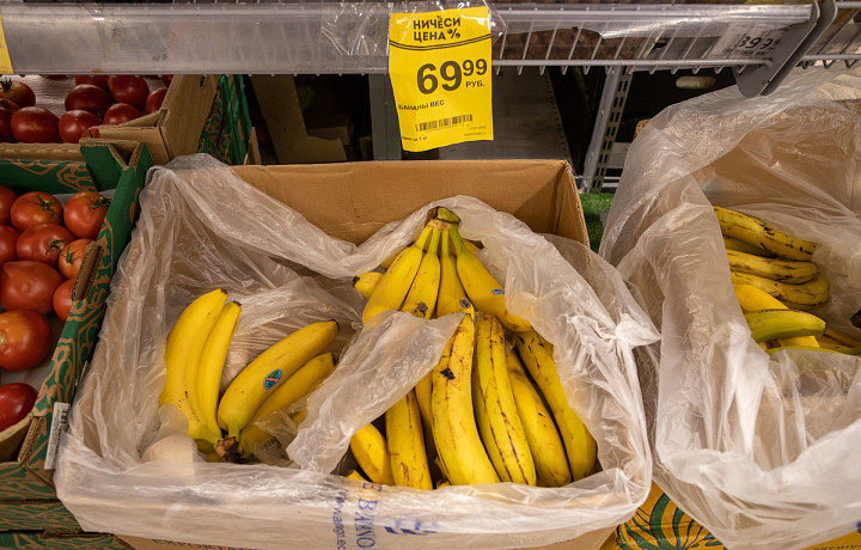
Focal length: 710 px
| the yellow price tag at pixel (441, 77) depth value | 63 centimetres |
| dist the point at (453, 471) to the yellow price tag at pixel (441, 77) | 35 centimetres |
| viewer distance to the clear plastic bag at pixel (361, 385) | 67 centimetres |
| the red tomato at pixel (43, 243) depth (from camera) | 82 centimetres |
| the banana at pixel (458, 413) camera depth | 66 centimetres |
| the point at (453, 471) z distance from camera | 64 centimetres |
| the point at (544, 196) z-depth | 87 centimetres |
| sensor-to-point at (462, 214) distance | 84 centimetres |
